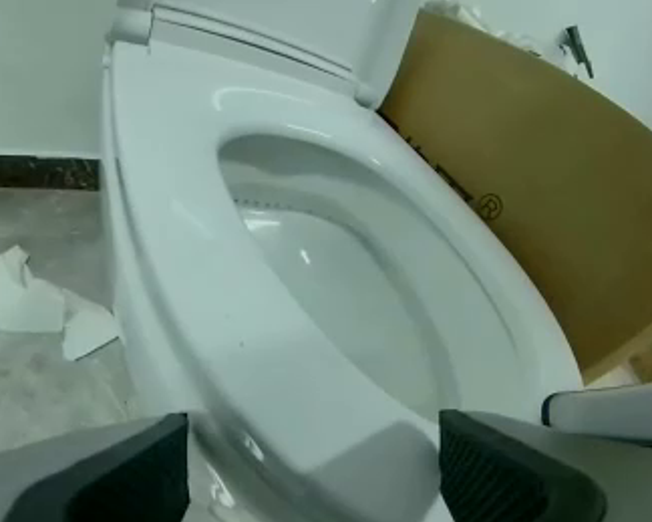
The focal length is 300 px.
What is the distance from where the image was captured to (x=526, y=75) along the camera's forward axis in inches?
12.12

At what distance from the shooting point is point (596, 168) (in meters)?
0.256

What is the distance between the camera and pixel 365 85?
439 millimetres

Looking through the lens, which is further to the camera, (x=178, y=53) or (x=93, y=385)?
(x=93, y=385)

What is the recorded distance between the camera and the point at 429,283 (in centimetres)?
32.9

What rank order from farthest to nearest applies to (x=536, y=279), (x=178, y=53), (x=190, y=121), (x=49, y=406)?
(x=49, y=406) → (x=536, y=279) → (x=178, y=53) → (x=190, y=121)

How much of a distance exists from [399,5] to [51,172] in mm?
818

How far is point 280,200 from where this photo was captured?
0.412 meters

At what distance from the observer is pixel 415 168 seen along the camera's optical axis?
0.363 metres

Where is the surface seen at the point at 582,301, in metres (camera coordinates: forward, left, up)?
(0.271, -0.274, -0.042)

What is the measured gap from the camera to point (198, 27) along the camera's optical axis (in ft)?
0.890

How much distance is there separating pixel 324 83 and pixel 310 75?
2.6 centimetres

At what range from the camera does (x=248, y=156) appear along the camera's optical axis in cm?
31.5

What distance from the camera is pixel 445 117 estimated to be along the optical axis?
0.397m

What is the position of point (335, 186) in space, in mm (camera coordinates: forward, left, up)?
(395, -12, 98)

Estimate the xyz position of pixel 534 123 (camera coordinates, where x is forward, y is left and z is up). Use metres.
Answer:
(0.306, -0.246, 0.163)

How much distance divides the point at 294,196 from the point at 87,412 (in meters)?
0.470

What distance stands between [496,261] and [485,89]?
0.237m

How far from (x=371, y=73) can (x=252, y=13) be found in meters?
0.200

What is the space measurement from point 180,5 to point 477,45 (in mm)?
385

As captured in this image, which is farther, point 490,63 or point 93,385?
point 93,385

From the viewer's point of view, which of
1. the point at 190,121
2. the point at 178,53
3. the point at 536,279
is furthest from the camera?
the point at 536,279

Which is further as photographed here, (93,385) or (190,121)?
(93,385)
